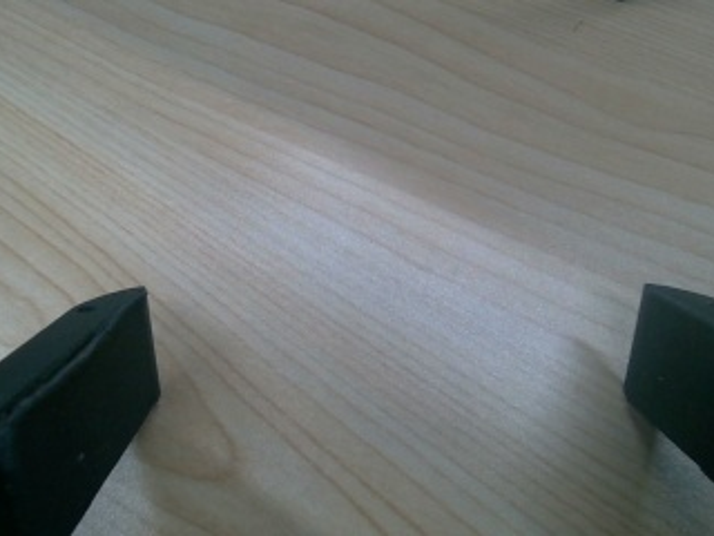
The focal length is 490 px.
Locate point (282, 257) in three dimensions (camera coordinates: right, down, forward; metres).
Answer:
(-0.023, -0.003, 0.146)

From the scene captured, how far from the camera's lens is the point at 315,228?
151 mm

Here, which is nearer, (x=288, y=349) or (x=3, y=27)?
(x=288, y=349)

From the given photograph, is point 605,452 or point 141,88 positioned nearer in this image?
point 605,452

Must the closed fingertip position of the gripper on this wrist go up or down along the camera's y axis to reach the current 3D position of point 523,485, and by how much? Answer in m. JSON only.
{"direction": "down", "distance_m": 0.047}

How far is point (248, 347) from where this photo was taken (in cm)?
13.4

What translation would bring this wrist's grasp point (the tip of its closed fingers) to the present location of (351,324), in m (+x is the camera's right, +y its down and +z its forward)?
(-0.007, 0.010, 0.026)

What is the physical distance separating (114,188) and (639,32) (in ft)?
0.68

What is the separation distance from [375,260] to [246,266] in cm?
3.9

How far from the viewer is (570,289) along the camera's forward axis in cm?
14.5

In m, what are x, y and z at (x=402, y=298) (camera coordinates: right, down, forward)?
(0.013, 0.009, 0.142)

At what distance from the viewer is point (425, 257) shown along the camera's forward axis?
0.15 metres

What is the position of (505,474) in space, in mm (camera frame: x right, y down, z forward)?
(37, 51, 121)

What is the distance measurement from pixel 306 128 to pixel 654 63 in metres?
0.14

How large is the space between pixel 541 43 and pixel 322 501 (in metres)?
0.18

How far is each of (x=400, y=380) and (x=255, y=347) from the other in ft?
0.13

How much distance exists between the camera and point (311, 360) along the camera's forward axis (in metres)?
0.13

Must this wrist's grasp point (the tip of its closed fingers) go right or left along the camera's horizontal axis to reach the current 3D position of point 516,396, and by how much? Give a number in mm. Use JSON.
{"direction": "right", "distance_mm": 37}

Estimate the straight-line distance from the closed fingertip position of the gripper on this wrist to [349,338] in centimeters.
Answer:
2.8

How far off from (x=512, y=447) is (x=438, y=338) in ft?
0.11

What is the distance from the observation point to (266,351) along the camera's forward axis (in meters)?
0.13

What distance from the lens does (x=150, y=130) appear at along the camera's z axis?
164mm

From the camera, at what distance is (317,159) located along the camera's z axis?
16.0cm

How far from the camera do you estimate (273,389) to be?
0.13m
